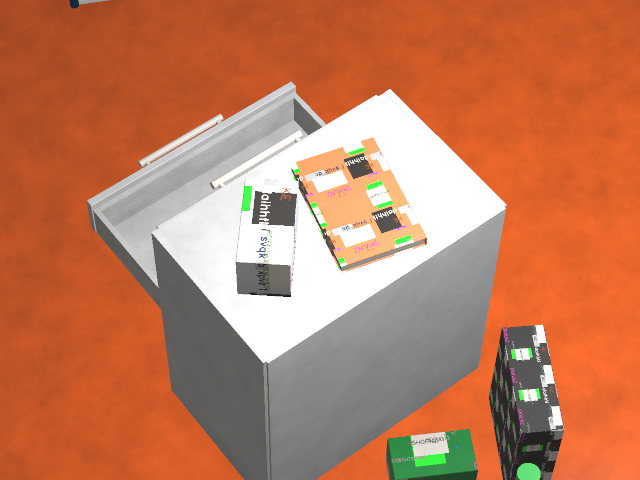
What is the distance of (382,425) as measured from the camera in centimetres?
251.4

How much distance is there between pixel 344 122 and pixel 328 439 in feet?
1.48

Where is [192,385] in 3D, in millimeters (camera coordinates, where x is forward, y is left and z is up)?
(2459, 183, -209)

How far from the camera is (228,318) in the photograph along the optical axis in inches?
84.81

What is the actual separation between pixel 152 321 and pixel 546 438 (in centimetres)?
66.3

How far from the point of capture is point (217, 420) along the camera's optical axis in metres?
2.44

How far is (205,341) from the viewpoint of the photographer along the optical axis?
89.88 inches

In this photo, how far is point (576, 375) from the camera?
2597mm

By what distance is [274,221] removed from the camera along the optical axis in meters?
2.15

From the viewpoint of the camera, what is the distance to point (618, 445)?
8.303ft

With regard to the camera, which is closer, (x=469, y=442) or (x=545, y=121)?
(x=469, y=442)

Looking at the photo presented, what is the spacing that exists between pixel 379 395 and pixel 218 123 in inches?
19.32

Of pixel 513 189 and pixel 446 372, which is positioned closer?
pixel 446 372

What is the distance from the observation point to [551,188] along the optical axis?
109.92 inches

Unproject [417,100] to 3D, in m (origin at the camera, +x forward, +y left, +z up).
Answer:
(2.892, -0.165, 0.236)

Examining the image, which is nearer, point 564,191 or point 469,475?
point 469,475

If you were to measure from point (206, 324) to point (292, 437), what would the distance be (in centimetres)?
21.5
